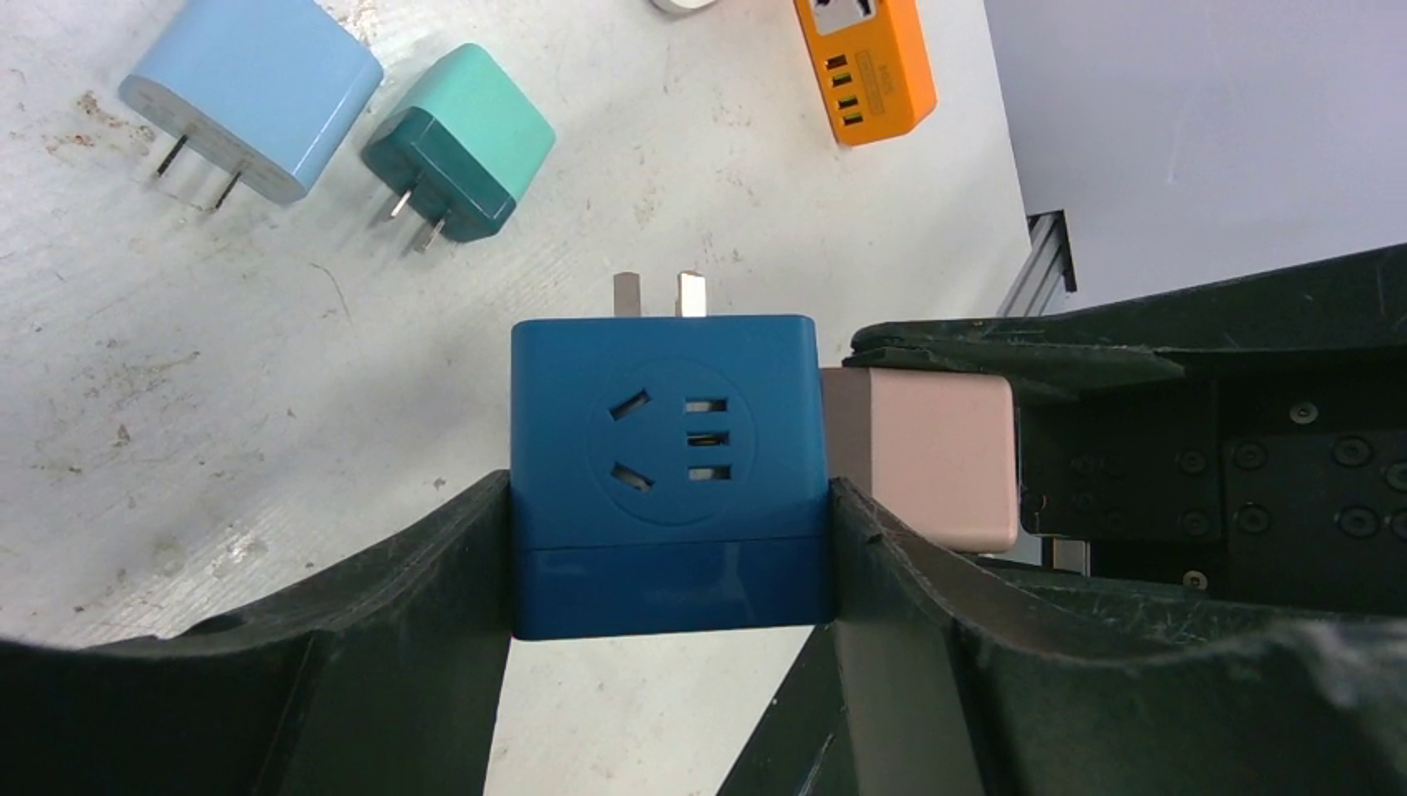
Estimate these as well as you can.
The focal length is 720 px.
[request] Suppose you tipped the photo onto its side so its top edge faced right. Which of the teal plug near (457,150) or the blue cubic plastic socket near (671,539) would sit nearer the left edge? Return JSON.
[reply] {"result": "the blue cubic plastic socket"}
[request] Suppose a fan blew on the teal plug near (457,150) from the side that faces away from the centre of the picture. Which way would it get pushed, left or right? Return JSON.
[reply] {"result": "right"}
[request] After turning the image 90 degrees counterclockwise, is the light blue plug near (256,78) below or above the blue cubic plastic socket? Return JSON.
[reply] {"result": "below"}
[request] If this photo were printed across a two-page spread, which page would the light blue plug near (256,78) be on, left or right? Return JSON.
[reply] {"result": "left"}
[request] Because of the teal plug near (457,150), which side of the frame is the risky lane, right or left? Return JSON.
[reply] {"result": "left"}
